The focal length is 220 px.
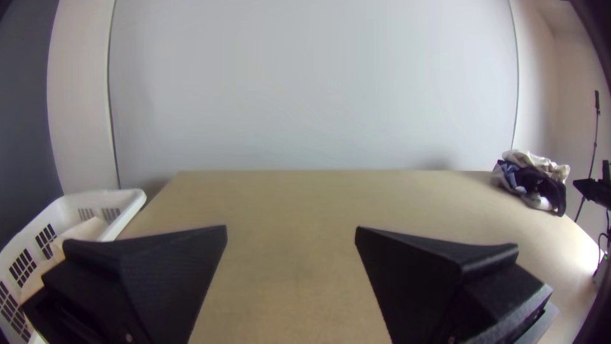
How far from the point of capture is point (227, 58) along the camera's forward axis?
0.543 metres

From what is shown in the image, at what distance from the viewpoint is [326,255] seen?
273mm

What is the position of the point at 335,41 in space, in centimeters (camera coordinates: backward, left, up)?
(-54.3, -13.3, 39.3)

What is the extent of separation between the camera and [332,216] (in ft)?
1.180

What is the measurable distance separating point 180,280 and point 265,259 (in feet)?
0.703

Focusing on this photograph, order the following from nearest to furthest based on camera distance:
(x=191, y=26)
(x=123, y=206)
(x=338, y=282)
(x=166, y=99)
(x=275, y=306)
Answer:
(x=275, y=306) → (x=338, y=282) → (x=123, y=206) → (x=191, y=26) → (x=166, y=99)

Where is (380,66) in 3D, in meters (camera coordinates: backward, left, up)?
(-0.580, -0.280, 0.340)

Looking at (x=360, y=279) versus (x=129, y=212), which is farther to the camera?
(x=129, y=212)

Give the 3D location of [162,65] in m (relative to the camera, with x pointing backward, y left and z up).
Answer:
(-0.526, 0.389, 0.339)

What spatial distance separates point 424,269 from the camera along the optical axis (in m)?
0.055

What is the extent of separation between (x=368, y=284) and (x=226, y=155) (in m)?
0.557

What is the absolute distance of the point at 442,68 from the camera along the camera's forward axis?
0.580 meters

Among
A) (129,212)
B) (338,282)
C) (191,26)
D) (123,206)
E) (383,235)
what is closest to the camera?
(383,235)

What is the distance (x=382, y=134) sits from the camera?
66.8 centimetres

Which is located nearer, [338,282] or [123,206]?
[338,282]

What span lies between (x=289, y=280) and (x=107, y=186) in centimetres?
86.5

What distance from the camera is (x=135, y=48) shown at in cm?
48.6

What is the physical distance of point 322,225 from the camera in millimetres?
338

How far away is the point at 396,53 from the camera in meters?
0.563

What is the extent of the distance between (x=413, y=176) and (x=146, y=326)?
0.630 meters

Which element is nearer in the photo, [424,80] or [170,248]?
[170,248]

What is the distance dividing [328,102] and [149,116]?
0.568m

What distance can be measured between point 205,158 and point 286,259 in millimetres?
499
